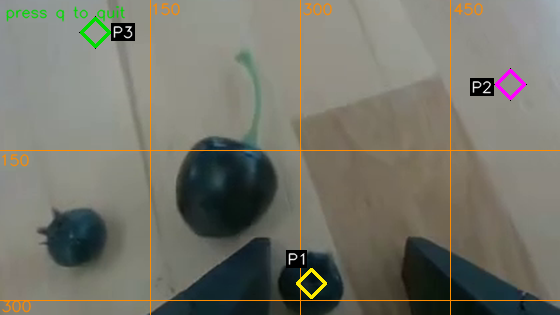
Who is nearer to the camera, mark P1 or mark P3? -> Should be mark P1.
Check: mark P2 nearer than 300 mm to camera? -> Yes.
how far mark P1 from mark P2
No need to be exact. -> That's roughly 82 mm.
